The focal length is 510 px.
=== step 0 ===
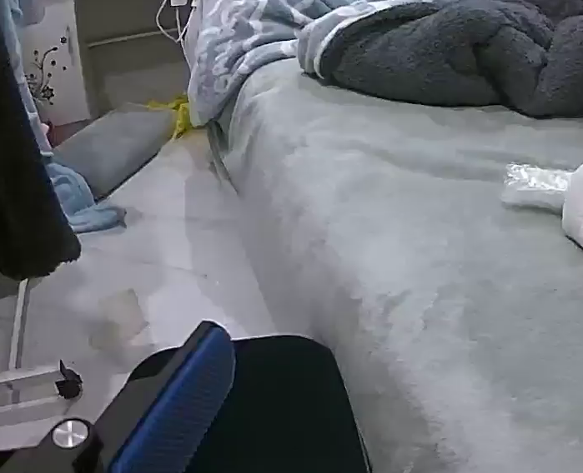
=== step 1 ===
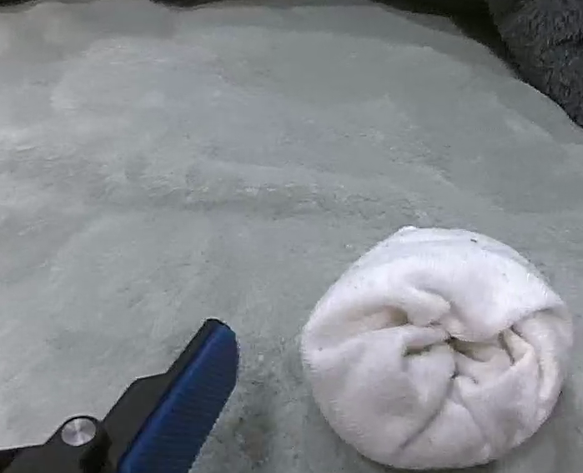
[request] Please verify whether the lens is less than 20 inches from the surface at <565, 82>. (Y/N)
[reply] Y.
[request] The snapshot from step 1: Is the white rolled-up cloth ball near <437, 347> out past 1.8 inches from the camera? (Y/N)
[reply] Y.
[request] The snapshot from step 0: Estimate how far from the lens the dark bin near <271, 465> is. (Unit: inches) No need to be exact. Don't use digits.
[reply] Twenty-five inches.
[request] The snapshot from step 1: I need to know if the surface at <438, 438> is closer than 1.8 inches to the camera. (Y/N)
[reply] N.
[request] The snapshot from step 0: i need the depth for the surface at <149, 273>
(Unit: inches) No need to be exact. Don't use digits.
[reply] Forty-three inches.
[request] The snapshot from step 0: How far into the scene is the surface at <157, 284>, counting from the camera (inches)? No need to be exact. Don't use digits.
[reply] Forty-two inches.
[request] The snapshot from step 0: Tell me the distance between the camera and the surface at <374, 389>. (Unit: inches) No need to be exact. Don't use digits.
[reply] Fourteen inches.
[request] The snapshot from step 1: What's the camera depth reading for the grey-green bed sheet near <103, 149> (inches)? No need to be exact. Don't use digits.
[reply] Seven inches.
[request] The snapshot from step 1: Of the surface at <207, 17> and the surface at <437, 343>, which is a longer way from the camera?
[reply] The surface at <207, 17>.
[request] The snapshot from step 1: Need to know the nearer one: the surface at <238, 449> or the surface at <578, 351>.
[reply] The surface at <238, 449>.
